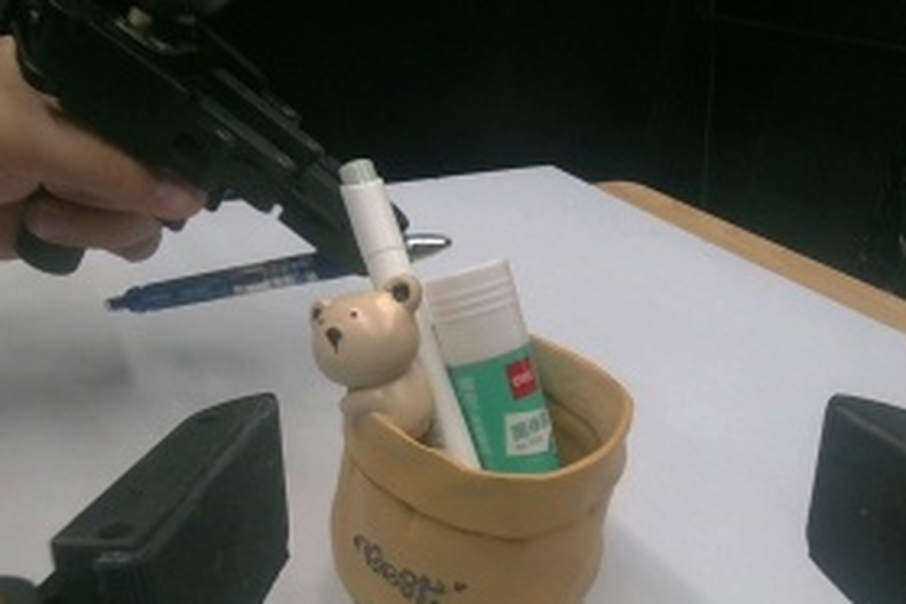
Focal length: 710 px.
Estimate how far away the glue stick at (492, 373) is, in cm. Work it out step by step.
Physical size ≈ 2.3 cm
Edges: (451, 385), (529, 364)
Apparent size = √((529 - 451)² + (385 - 364)²) = 81 px
Distance from the camera = focal length × physical size / apparent size = 710 × 2.3 / 81 = 20.2 cm
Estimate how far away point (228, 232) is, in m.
0.47
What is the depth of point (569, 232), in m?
0.52
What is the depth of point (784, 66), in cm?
137.7
